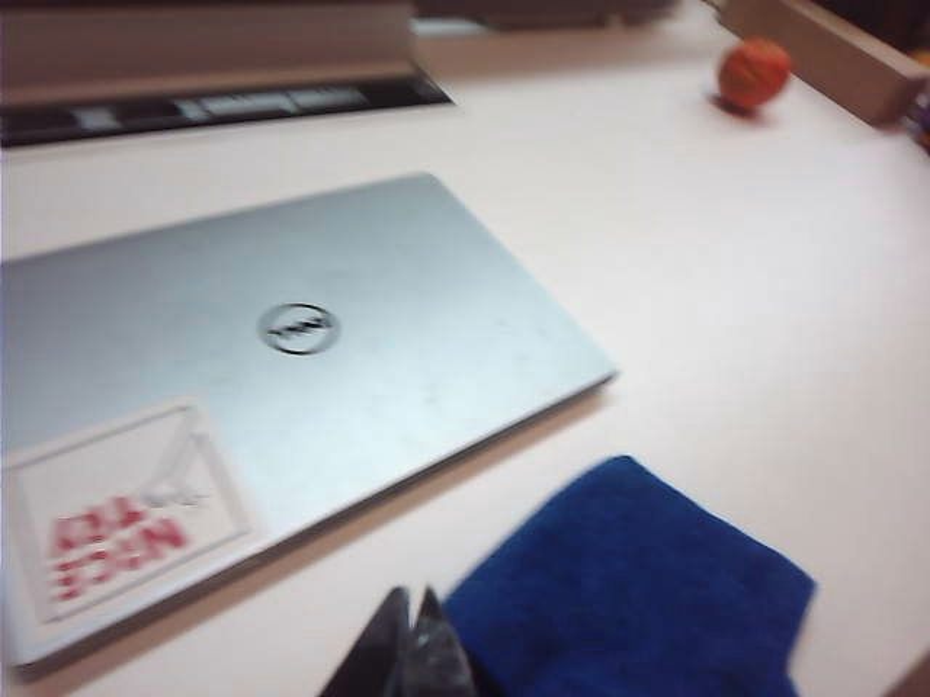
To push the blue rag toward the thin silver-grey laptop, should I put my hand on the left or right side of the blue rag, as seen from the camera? Right.
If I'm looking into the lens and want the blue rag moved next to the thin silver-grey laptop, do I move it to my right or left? Right.
